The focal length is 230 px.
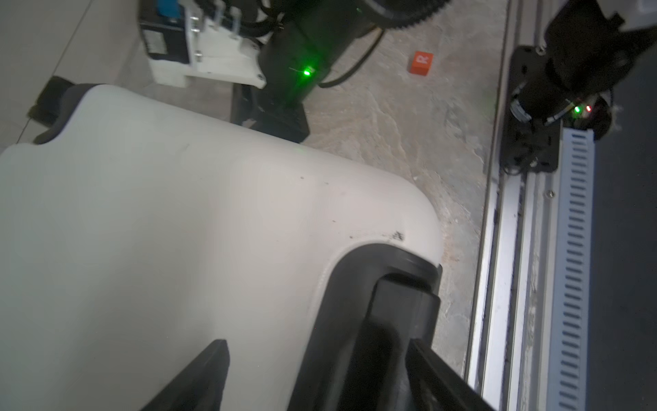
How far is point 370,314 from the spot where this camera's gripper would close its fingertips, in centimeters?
4.0

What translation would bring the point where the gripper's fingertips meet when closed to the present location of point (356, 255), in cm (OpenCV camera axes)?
(2.0, -2.7, 3.6)

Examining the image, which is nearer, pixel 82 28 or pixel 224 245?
pixel 224 245

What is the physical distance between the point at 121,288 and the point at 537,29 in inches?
25.35

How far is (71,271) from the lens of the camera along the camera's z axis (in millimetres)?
144

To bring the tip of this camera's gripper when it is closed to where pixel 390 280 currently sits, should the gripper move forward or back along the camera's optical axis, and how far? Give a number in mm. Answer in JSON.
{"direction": "forward", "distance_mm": 32}

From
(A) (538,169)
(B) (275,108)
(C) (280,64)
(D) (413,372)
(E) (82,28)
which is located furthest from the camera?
(E) (82,28)

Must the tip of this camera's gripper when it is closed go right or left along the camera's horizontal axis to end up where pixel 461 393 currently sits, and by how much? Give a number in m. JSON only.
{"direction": "right", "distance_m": 0.039}

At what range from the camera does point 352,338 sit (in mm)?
124

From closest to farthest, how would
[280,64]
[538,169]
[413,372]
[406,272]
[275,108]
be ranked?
[413,372] < [406,272] < [280,64] < [275,108] < [538,169]

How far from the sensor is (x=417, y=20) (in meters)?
0.122

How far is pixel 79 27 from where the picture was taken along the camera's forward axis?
422mm

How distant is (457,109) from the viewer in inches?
14.82

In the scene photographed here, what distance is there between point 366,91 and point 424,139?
0.128m

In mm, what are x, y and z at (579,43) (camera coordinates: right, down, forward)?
(274, -168, 244)

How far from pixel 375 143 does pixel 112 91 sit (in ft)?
1.051

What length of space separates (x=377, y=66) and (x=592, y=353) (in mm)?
484

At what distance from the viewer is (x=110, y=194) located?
0.503 feet

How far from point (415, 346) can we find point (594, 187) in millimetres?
429

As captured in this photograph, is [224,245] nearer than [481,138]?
Yes

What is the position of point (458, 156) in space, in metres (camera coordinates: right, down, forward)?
(0.215, -0.082, 0.358)

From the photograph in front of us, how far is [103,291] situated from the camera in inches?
5.52

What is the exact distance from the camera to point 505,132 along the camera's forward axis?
0.347 metres

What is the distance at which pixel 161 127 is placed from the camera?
0.162 meters

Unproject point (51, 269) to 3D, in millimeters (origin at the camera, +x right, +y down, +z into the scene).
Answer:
(-170, 33, 145)

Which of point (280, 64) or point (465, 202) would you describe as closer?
point (280, 64)

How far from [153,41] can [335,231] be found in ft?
0.598
